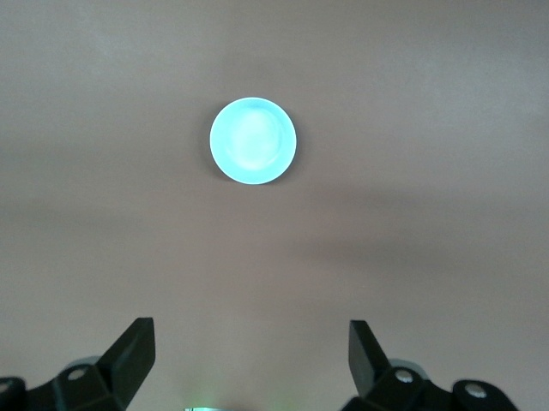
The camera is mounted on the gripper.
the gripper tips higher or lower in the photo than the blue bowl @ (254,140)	lower
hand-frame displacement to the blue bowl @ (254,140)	2.0 cm to the left, then 11.9 cm up, then 35.3 cm forward
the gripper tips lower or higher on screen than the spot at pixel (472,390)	higher
